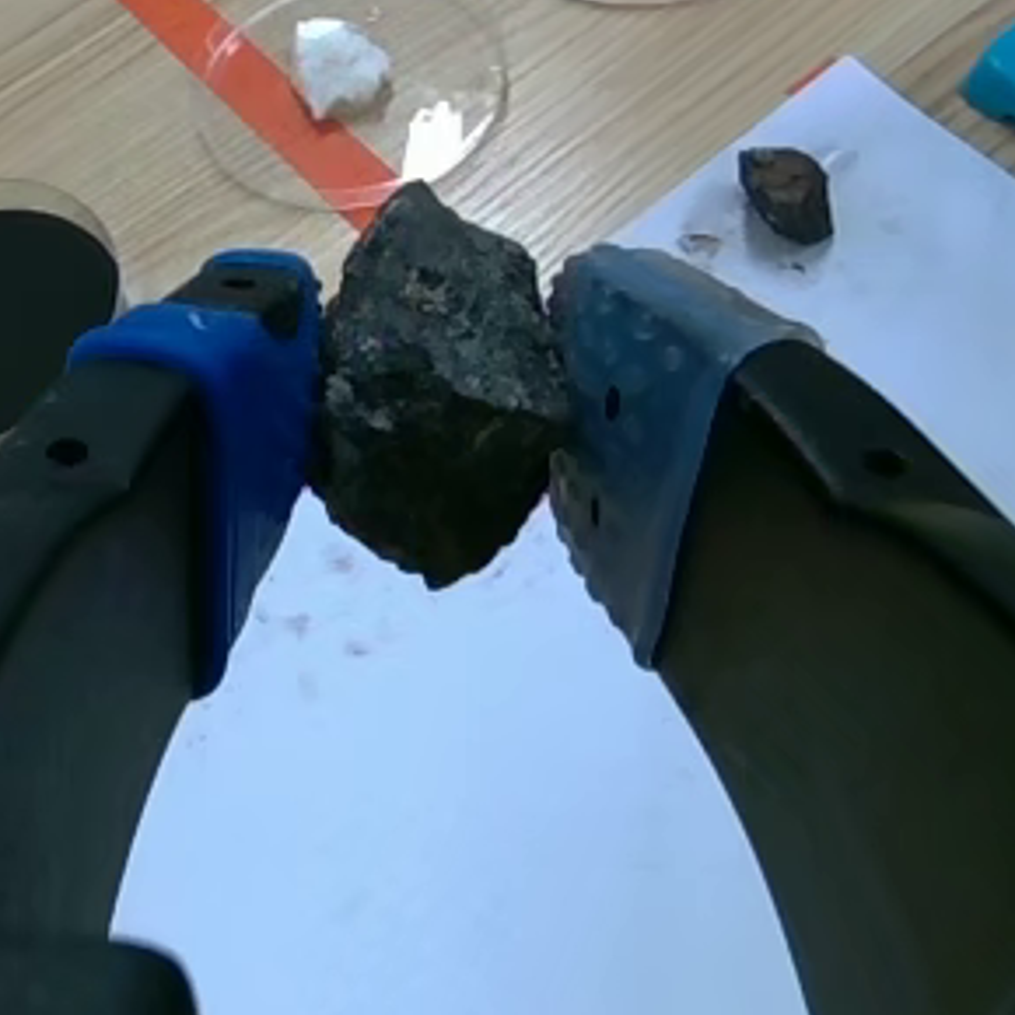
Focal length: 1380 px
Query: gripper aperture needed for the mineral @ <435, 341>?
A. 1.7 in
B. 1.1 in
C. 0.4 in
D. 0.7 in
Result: B.
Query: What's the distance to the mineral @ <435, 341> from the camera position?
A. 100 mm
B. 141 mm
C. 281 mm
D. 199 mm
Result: B.
